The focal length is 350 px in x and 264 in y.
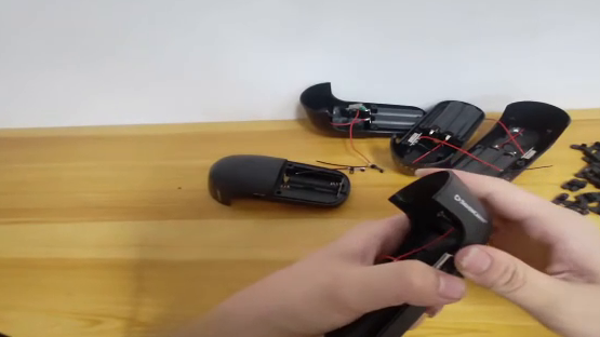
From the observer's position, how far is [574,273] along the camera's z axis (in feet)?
0.450

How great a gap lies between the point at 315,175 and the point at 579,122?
29.9 centimetres

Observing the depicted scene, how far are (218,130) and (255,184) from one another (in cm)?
15.0

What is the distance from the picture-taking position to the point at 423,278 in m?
0.127

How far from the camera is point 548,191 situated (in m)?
0.289

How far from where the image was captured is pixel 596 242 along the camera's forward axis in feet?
0.450

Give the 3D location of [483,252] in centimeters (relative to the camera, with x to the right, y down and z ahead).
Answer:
(7.8, 4.7, 13.3)

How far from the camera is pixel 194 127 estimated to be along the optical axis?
0.454 meters

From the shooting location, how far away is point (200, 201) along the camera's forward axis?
0.367 metres

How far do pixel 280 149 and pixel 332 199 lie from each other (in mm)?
116

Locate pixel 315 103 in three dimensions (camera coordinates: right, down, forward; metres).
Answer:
(0.018, -0.087, 0.380)

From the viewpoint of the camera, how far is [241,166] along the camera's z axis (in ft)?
1.083

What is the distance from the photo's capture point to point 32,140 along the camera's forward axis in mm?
483

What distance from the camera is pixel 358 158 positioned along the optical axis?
36.9 cm

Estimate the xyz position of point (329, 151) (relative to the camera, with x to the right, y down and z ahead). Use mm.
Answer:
(33, -23, 385)
